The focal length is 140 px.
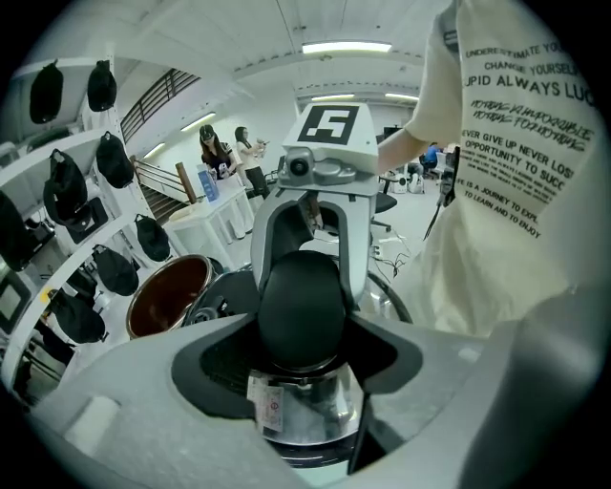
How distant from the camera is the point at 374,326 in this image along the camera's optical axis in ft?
0.242

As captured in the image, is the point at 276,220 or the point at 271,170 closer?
the point at 276,220

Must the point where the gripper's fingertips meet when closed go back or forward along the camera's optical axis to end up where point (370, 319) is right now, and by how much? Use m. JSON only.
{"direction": "back", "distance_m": 0.028}

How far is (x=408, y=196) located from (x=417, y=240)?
162.8 cm

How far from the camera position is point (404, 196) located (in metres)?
2.532

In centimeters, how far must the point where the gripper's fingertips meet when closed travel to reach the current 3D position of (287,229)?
8.5

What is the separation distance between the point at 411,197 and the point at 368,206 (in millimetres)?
3378

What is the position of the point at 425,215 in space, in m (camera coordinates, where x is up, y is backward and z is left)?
(0.444, -1.865, -1.984)

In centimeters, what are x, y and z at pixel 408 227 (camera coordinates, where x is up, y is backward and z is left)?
(20.7, -167.6, -144.1)

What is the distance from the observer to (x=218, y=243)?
112.2cm

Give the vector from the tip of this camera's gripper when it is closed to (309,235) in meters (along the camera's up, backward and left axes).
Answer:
(0.063, -0.068, -0.003)

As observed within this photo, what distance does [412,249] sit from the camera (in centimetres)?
136.1

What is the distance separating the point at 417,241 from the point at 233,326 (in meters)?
1.988

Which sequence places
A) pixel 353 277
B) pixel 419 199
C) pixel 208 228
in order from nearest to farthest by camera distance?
pixel 353 277 → pixel 208 228 → pixel 419 199

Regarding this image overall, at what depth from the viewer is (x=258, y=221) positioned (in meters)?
0.137

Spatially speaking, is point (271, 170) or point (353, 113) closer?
point (353, 113)

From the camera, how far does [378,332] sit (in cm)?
6.7

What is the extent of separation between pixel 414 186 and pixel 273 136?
12.045ft

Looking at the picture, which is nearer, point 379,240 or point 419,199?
point 379,240

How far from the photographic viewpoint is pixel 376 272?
121.1 centimetres

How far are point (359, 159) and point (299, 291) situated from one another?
123 millimetres

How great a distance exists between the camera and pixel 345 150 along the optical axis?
108 millimetres

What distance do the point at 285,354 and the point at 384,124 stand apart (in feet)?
17.820

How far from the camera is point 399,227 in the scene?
67.10 inches

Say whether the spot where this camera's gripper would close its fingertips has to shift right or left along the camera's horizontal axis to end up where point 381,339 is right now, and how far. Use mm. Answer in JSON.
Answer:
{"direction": "right", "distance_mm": 34}

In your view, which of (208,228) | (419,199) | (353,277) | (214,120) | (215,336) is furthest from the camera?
(214,120)

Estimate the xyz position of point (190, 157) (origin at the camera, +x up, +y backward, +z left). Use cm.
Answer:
(256.6, -329.8, 328.0)
